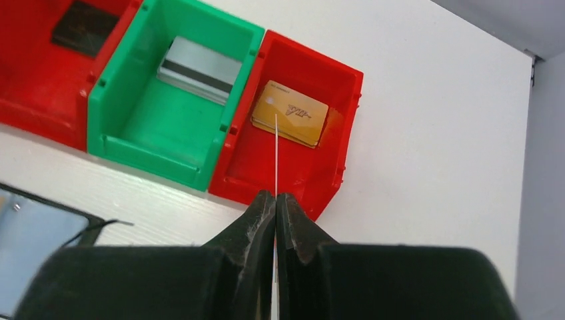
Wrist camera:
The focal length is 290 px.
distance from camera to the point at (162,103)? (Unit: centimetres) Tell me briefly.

33.5 cm or so.

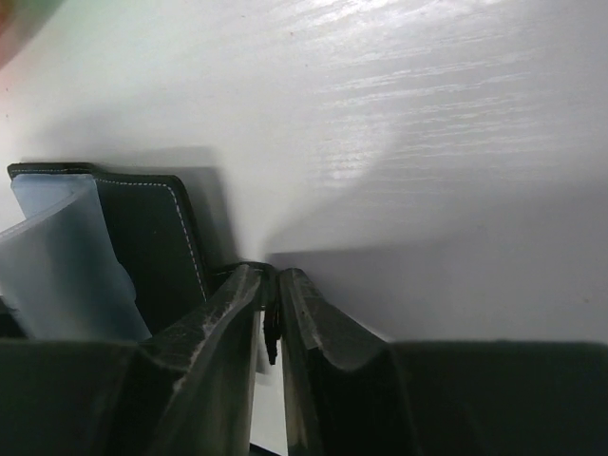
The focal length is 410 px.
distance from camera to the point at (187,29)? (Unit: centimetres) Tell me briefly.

13.1 cm or so.

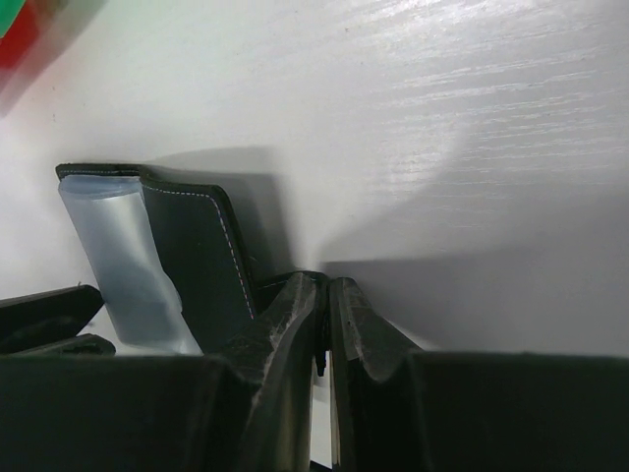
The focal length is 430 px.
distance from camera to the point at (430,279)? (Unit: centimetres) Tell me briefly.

12.8 cm or so.

